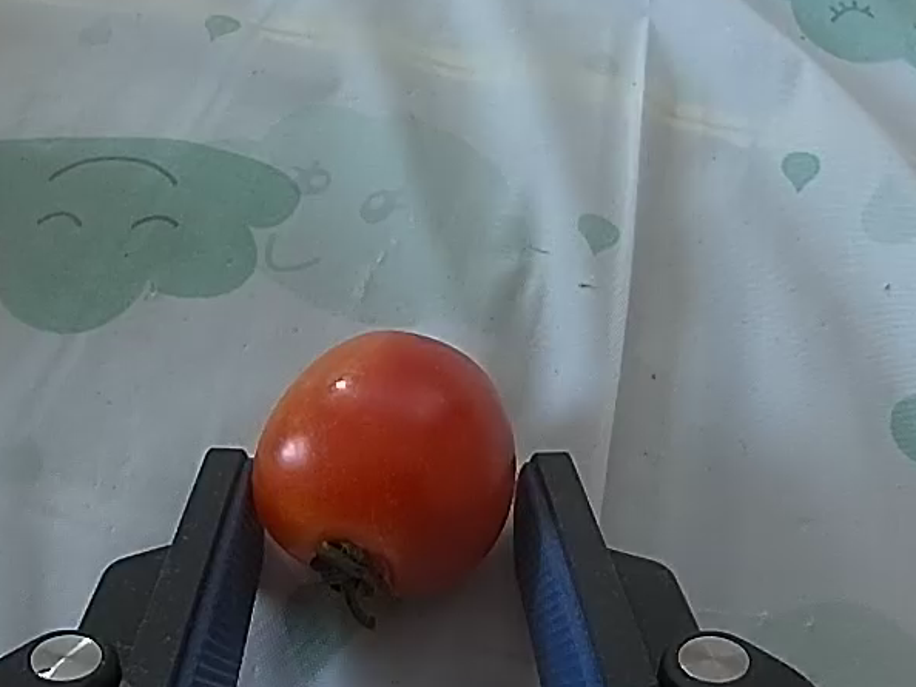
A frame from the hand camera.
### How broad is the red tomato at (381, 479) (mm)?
The physical width of the red tomato at (381, 479) comes out to 30 mm.

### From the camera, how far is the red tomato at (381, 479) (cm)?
Relative to the camera, the red tomato at (381, 479) sits at a depth of 10.3 cm.

